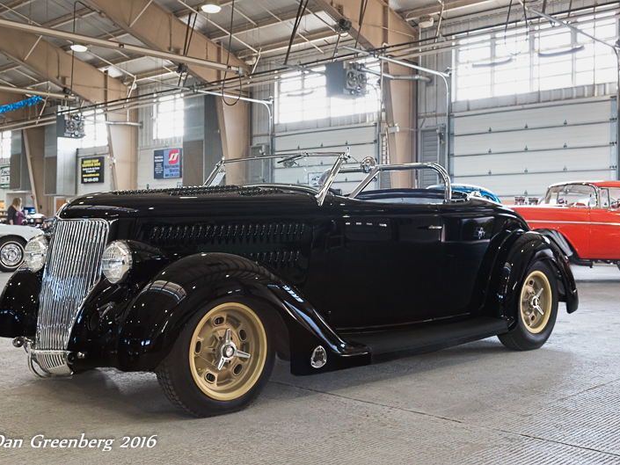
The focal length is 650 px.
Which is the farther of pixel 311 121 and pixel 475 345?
pixel 311 121

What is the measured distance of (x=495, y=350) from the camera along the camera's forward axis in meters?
4.74

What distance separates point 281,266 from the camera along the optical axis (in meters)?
3.61

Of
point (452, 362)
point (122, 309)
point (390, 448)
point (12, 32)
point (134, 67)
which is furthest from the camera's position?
point (134, 67)

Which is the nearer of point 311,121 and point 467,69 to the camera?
point 467,69

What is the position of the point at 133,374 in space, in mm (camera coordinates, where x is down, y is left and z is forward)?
(866, 1075, 3954)

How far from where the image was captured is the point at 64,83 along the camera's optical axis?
25.6 metres

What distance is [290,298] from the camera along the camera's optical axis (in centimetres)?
327

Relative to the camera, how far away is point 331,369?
3368 millimetres

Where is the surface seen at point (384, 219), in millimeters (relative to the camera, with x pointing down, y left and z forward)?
(-81, -459, 4003)

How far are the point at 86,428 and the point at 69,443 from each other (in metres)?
0.20

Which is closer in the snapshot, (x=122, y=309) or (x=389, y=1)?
(x=122, y=309)

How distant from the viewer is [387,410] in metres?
3.17

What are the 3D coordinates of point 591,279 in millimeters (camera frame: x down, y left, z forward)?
(800, -4737, 10998)

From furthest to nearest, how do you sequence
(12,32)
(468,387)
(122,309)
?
1. (12,32)
2. (468,387)
3. (122,309)

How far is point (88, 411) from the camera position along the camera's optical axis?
3134mm

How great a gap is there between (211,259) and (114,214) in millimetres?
579

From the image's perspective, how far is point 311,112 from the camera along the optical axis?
76.6 feet

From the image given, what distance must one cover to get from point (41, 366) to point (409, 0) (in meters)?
18.3

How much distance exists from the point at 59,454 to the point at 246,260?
1202mm

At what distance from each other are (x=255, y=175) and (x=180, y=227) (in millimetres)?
1590

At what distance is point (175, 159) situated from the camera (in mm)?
27575

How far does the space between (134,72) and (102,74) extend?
1393mm
